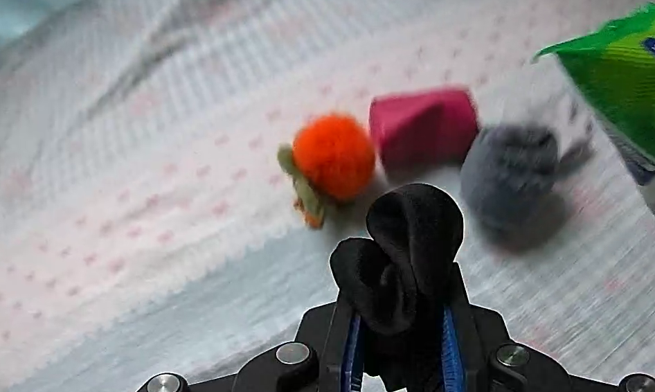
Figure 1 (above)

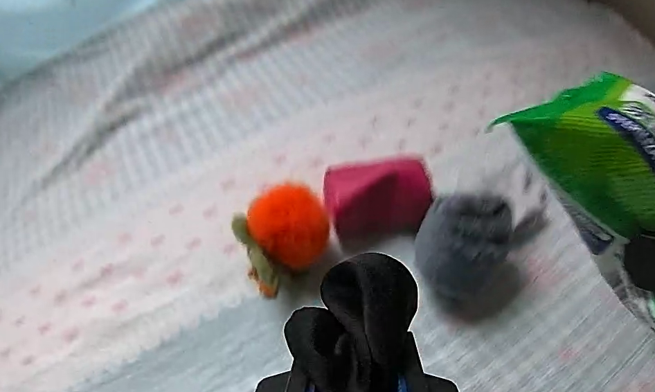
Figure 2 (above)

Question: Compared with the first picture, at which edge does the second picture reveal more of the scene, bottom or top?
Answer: top

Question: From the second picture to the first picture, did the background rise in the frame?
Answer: yes

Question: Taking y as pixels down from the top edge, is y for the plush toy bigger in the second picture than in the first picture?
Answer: yes

